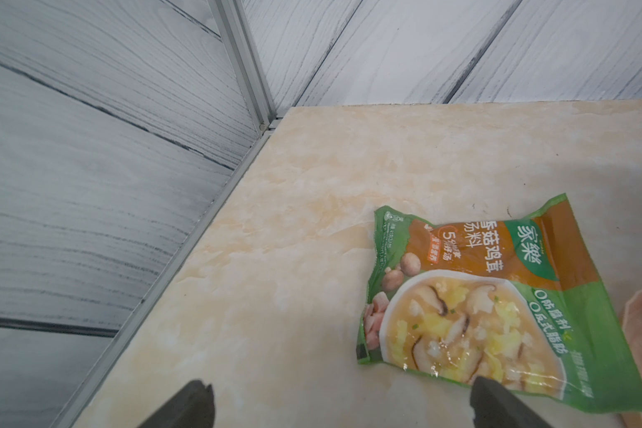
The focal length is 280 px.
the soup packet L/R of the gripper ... right
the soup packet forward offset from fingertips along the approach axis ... 8 cm
